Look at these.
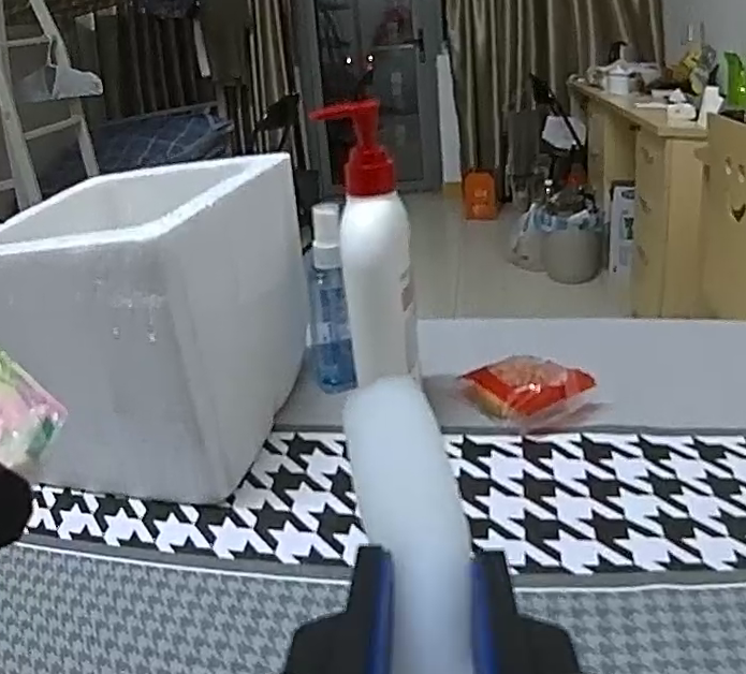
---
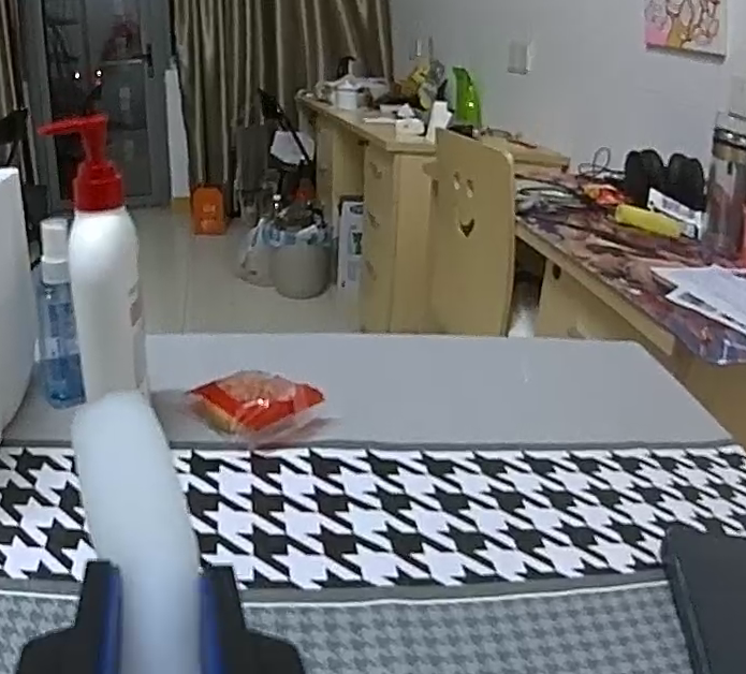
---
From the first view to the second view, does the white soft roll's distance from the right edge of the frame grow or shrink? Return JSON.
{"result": "grow"}

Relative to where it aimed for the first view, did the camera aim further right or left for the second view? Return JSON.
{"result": "right"}

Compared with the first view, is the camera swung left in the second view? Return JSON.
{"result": "no"}

